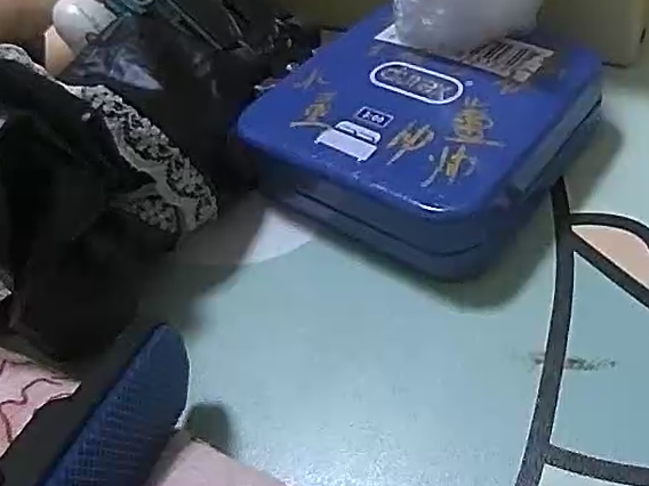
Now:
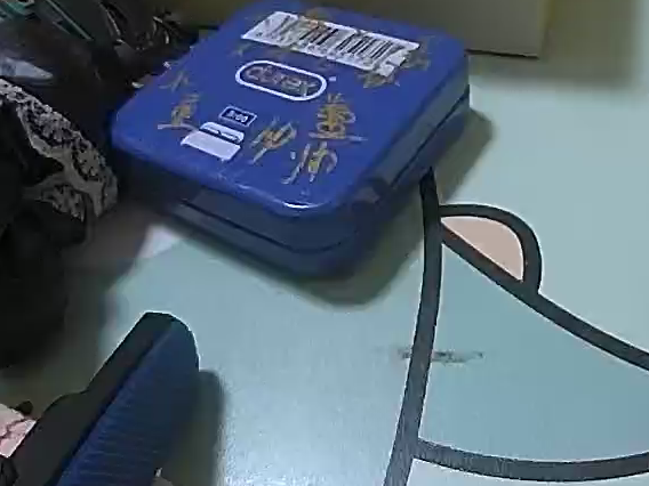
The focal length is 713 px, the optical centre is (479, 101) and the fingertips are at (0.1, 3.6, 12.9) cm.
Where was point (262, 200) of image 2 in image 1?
[399, 201]
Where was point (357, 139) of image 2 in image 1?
[495, 145]
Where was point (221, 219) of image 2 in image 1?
[355, 219]
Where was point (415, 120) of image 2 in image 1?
[552, 127]
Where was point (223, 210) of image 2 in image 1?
[358, 210]
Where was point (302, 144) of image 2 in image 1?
[440, 147]
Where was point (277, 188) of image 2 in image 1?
[414, 191]
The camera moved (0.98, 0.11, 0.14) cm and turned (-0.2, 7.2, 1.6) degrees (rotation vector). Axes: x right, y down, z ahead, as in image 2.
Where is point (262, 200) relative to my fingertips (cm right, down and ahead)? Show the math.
Same point in image 1: (399, 201)
Lens distortion: too large to triangulate
Depth by eye ≈ 13.1 cm
Right of the camera ≈ -4.2 cm
Down from the camera ≈ 1.9 cm
Offset = (right, down, depth) − fingertips = (-4.2, 1.9, 13.1) − (0.1, 3.6, 12.9) = (-4.3, -1.7, 0.2) cm
Between the fingers? maybe
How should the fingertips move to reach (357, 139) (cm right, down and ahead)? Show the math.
Same point in image 1: (495, 145)
Lens distortion: small
With the camera's turn undone = (495, 145) rotated by (0.2, -7.2, -1.6) degrees = (406, 144)
Shift in x = 406 − 357 = 49 px
Pixels from centre = 406 − 479 = -73 px
Depth = (focal length × move right − pixels from centre × move ahead) / shift = (713 × 0.98 − (-73) × 0.14) / 49 = (698.74 − (-10.22)) / 49 = 708.96 / 49 = 14.5 cm
Right of the camera = (x − centre x) × depth / focal length = (357 − 479) × 14.5 / 713 = -2.5 cm
Down from the camera = (y − centre y) × depth / focal length = (139 − 101) × 14.5 / 713 = 0.8 cm
Offset = (right, down, depth) − fingertips = (-2.5, 0.8, 14.5) − (0.1, 3.6, 12.9) = (-2.6, -2.8, 1.6) cm
Between the fingers? no
